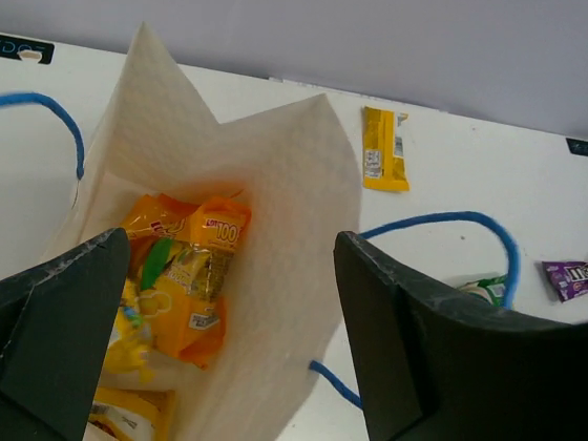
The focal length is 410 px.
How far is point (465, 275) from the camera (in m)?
0.58
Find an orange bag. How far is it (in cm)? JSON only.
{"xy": [208, 264], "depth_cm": 38.0}
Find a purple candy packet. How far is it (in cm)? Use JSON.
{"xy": [569, 277], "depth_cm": 60.1}
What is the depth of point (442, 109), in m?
0.69
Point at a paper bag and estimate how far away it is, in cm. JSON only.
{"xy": [273, 179], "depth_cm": 34.4}
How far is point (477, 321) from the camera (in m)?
0.07
